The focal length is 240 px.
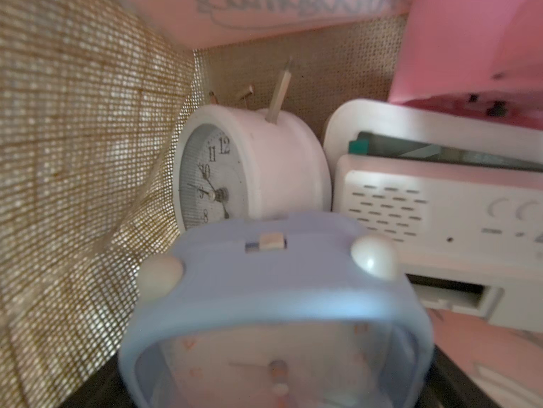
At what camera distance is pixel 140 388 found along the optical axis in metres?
0.07

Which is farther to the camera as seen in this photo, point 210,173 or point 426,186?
point 210,173

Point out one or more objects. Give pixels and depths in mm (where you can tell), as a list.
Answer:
- lilac alarm clock [276, 285]
- white digital clock [460, 218]: 93 mm
- round white clock [258, 164]: 88 mm

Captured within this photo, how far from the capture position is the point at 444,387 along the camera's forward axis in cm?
6.6

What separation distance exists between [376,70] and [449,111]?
0.140 feet

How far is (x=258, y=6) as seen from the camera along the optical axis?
98 millimetres

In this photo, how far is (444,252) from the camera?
3.85 inches

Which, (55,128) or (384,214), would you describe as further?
(384,214)

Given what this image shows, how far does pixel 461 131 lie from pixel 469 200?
0.03 m

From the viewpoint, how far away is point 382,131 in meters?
0.10

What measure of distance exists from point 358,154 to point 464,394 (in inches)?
3.02

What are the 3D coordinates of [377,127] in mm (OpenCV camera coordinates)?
(45, -30, 102)

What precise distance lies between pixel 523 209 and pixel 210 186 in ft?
0.40

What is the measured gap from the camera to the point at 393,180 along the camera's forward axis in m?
0.09

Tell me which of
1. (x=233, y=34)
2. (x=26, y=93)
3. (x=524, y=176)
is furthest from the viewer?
(x=233, y=34)

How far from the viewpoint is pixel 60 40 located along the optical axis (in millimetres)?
64

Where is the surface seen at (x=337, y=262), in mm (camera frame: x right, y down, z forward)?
(18, 15, 67)

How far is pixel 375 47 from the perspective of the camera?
0.12 meters
